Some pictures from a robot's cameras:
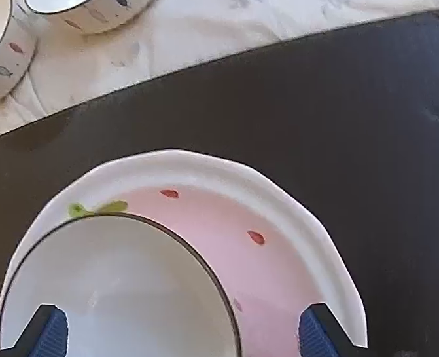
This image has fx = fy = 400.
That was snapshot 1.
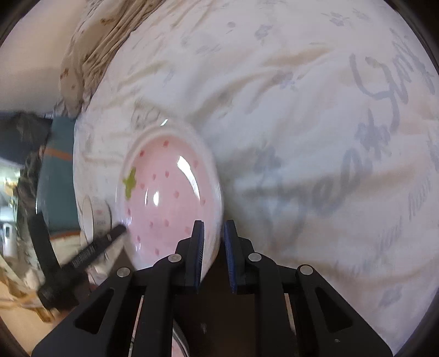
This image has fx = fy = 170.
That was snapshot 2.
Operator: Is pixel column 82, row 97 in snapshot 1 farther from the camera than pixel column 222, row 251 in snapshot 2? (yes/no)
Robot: Yes.
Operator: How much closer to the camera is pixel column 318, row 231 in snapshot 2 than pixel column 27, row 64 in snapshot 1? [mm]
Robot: 209
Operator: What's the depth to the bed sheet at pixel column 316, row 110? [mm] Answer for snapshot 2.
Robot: 95
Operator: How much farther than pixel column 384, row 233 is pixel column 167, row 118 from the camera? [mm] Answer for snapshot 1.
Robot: 61
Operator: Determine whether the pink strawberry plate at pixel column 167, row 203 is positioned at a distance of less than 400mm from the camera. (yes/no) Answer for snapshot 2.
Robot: Yes.
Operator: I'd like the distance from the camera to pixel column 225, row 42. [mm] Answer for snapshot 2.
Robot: 142
